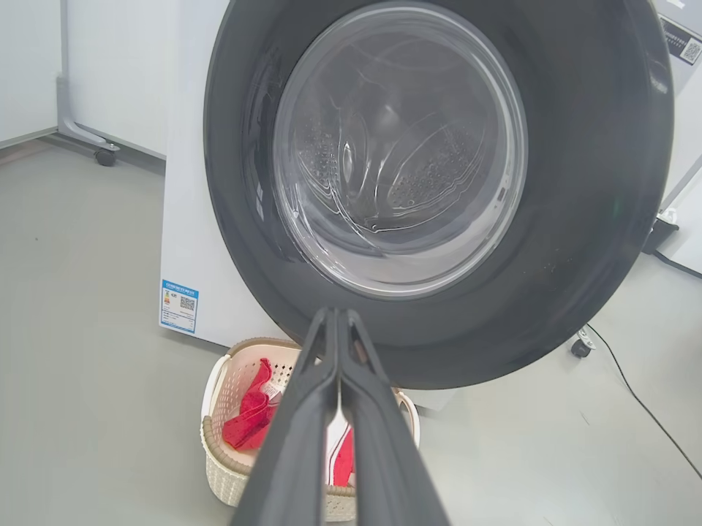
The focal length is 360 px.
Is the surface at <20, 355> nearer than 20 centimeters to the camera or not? No
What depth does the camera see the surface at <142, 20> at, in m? Around 0.797 meters.
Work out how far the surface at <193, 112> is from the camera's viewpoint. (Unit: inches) 15.5 inches from the camera.
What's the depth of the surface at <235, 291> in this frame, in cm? Close to 54.7 centimeters.
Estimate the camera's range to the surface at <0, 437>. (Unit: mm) The depth is 401 millimeters.
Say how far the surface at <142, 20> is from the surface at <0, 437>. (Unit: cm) About 89.7 centimeters apart.
